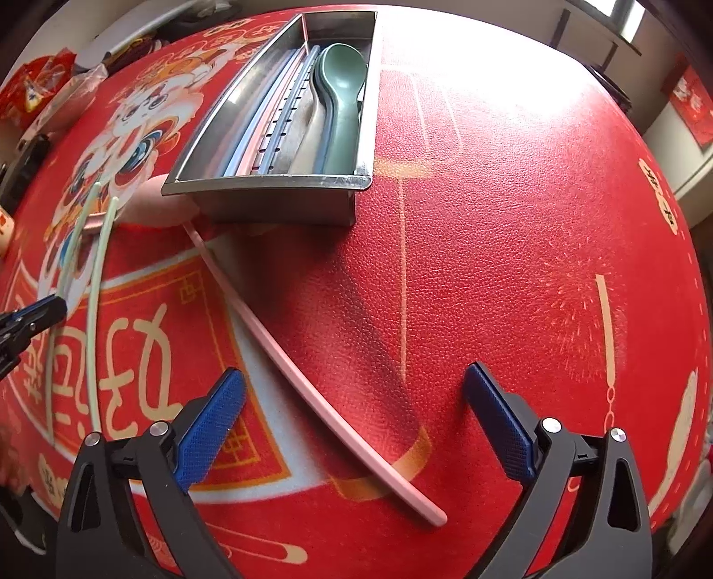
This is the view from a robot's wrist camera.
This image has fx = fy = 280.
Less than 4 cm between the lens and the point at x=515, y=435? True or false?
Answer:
False.
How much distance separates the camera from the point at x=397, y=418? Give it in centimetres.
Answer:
Approx. 10.8 cm.
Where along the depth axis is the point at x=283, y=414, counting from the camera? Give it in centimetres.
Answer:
Approx. 10.9 cm.
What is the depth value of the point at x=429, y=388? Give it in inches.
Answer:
Approx. 4.4 in.
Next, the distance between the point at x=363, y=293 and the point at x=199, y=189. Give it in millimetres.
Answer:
Approx. 86 mm.
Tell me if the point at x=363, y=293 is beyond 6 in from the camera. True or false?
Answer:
False.
